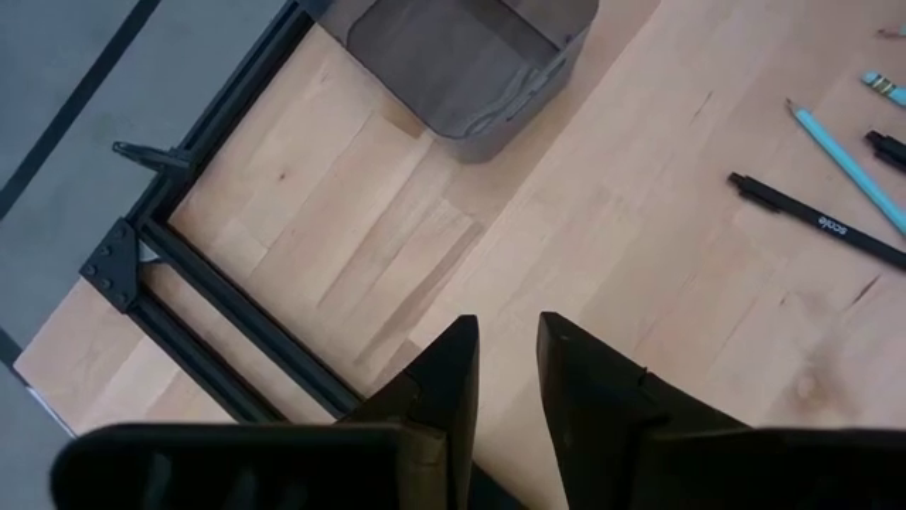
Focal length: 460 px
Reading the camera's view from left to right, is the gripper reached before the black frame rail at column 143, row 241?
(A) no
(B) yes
(A)
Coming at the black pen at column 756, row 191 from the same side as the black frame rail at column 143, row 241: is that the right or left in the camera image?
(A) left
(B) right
(A)
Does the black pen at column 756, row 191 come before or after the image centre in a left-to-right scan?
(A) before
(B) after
(B)
